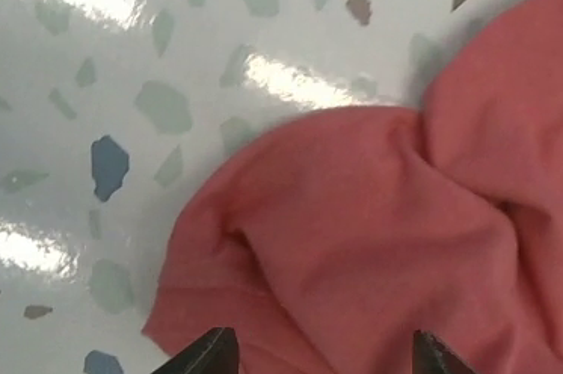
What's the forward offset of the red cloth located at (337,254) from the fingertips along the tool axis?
Approx. 0.054 meters

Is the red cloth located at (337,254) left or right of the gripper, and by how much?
Right 0.002 meters

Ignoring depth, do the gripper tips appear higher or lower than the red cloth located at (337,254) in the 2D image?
Lower

